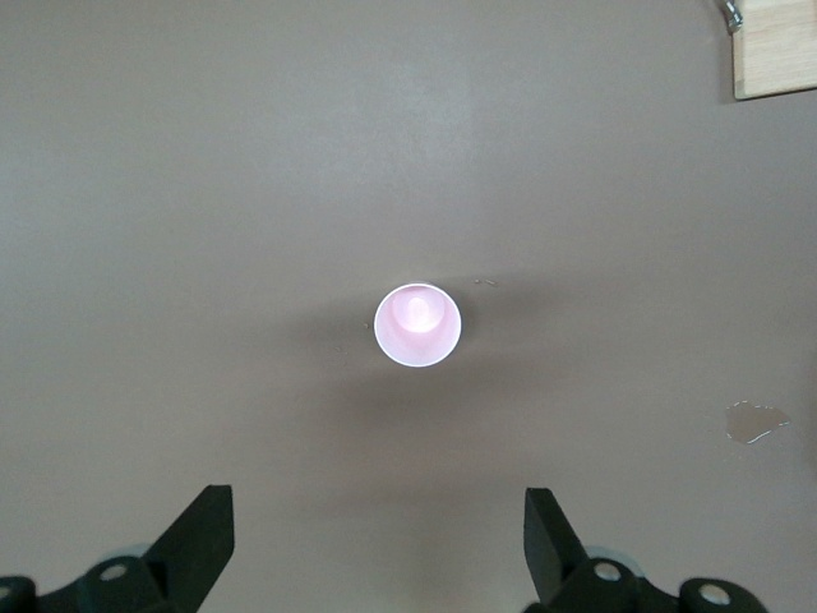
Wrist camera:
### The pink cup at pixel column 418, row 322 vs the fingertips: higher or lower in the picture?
Higher.

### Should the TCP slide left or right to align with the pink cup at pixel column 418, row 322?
Right.

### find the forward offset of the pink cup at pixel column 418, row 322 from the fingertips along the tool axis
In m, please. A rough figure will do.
0.36 m.

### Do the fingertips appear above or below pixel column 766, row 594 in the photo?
Above.

